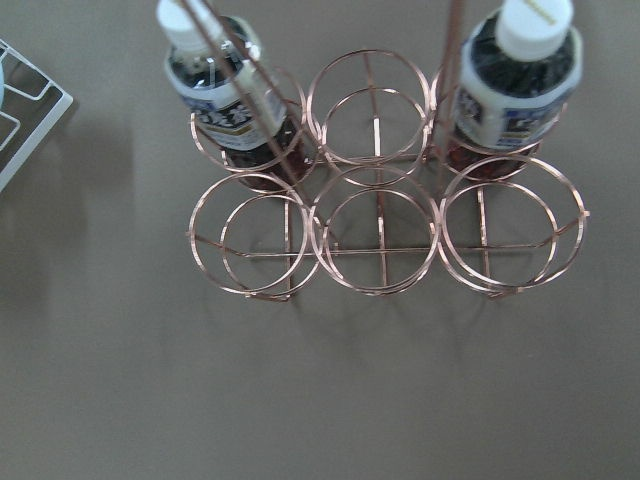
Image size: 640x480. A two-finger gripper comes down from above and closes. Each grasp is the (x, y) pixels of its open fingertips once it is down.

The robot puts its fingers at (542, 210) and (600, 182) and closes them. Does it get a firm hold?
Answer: Yes

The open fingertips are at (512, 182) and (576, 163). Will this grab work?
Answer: No

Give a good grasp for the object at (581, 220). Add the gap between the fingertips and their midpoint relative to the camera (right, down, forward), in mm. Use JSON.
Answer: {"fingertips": [[561, 208], [584, 190]], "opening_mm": 25, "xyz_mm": [214, -36, 393]}

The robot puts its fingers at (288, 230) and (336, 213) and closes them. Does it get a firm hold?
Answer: Yes

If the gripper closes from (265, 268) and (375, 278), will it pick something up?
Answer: Yes

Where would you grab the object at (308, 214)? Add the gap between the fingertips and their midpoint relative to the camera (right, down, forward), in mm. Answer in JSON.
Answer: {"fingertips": [[318, 206], [320, 283]], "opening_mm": 62, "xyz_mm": [-1, 1, 366]}

